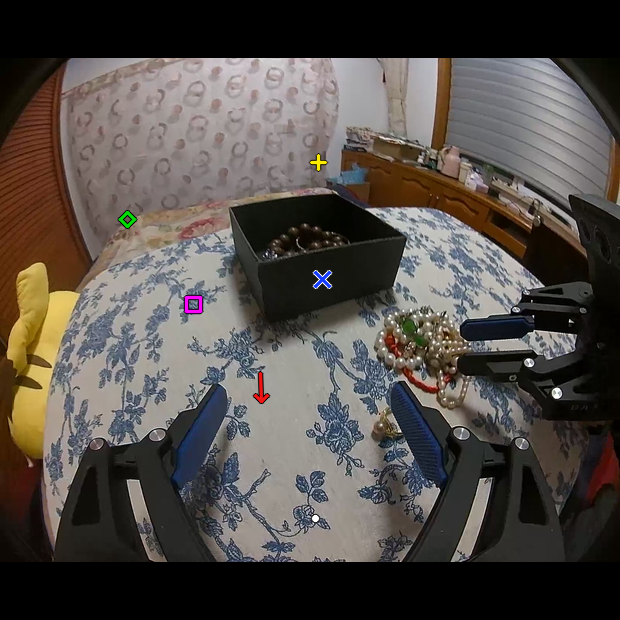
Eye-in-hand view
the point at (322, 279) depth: 173 millimeters
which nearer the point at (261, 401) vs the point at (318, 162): the point at (261, 401)
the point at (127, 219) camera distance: 1418 millimeters
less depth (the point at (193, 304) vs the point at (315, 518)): the point at (315, 518)
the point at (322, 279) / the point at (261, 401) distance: 96 millimeters
